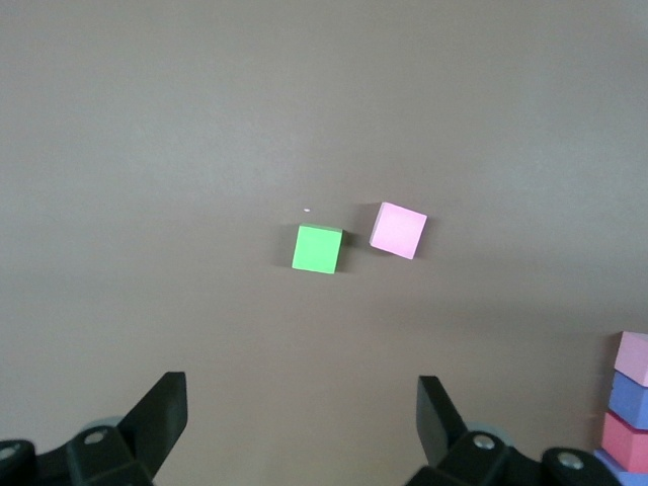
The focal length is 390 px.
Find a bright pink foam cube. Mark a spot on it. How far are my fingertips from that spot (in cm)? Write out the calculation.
Where the fingertips would meet: at (302, 395), depth ≈ 16.4 cm
Bright pink foam cube: at (399, 225), depth ≈ 53.5 cm
Forward = object depth - fingertip depth = 53.5 - 16.4 = 37.1 cm
Right of the fingertips ≈ 10.9 cm
Down from the fingertips ≈ -9.2 cm
Straight-line distance = √(forward² + right² + down²) = √(37.1² + 10.9² + (-9.2)²) = 39.7 cm
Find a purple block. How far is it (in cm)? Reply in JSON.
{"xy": [629, 400], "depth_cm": 58.3}
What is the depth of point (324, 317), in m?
0.616
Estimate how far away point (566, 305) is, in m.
0.595
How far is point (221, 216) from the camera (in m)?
0.607
